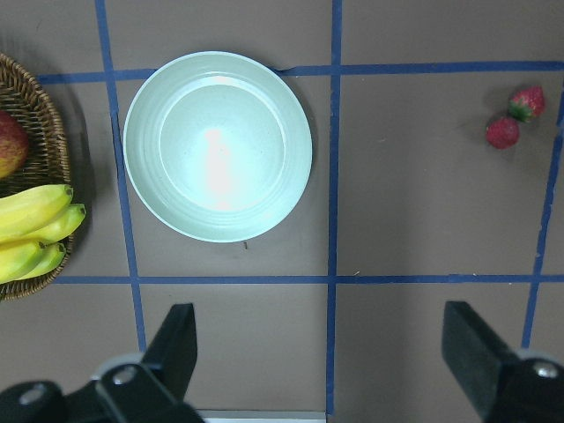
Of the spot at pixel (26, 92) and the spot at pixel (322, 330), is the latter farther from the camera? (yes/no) yes
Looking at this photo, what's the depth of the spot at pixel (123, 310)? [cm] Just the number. 51.0
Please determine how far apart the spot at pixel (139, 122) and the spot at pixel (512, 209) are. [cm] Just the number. 41.6
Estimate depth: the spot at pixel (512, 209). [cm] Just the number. 46.1
